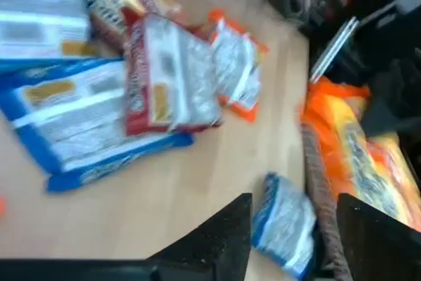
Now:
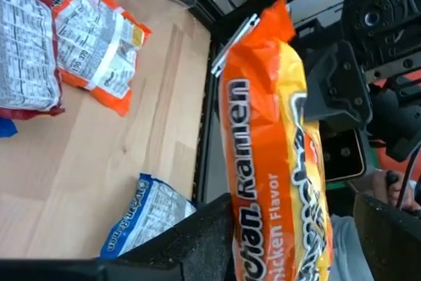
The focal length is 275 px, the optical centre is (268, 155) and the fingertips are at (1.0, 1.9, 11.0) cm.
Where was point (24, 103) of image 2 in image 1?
[200, 120]
